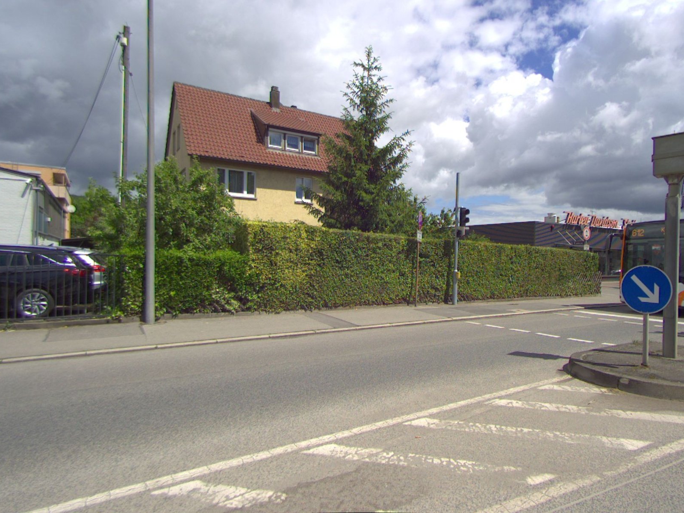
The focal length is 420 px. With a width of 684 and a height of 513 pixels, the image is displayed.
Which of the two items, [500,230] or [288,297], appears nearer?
[288,297]

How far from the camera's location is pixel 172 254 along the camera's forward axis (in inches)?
373

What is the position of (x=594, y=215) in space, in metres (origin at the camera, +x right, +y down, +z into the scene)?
(20.66, -3.25, 33.18)

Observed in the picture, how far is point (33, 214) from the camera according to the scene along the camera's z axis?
2545cm

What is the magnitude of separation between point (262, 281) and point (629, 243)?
41.9 ft

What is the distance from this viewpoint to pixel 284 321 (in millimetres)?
9433

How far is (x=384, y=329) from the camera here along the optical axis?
906cm

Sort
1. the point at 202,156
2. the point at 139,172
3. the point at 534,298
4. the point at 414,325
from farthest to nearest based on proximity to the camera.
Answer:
the point at 202,156
the point at 534,298
the point at 139,172
the point at 414,325

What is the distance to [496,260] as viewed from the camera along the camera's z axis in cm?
1527

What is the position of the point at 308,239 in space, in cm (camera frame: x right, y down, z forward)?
(-85, -42, 1112)

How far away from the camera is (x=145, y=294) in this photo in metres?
9.11

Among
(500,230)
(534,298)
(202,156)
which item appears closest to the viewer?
(534,298)

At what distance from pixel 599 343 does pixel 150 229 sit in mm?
9291

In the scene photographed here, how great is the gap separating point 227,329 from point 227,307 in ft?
5.98

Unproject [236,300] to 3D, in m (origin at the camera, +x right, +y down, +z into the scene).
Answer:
(-2.55, 1.03, 10.39)

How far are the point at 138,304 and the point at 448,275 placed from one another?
9289 millimetres

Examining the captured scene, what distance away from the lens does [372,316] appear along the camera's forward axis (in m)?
10.4

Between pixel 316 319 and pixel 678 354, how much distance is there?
6723mm

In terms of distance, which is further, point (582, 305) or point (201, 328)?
point (582, 305)

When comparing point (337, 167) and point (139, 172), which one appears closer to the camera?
point (139, 172)

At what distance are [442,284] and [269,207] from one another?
43.5 feet

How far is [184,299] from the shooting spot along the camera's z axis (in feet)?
31.8

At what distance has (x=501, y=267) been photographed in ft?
50.8
